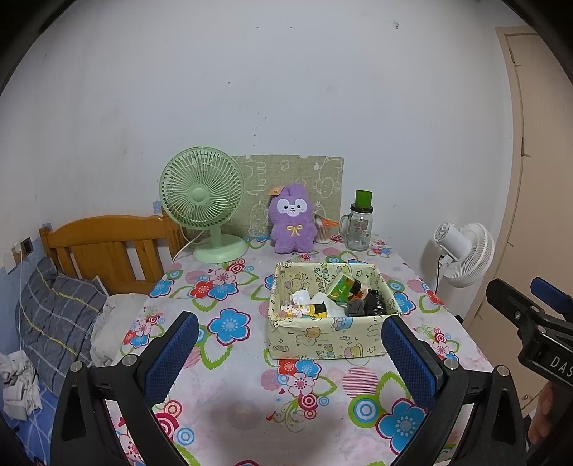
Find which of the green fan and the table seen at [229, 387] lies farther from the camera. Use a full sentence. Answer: Depth comparison of the green fan and the table: the farther is the green fan.
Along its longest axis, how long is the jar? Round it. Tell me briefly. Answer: The longest measurement of the jar is around 19 centimeters.
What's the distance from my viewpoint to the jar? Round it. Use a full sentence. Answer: Relative to the camera, the jar sits at a depth of 64 centimeters.
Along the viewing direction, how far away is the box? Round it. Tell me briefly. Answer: The camera is separated from the box by 29 centimeters.
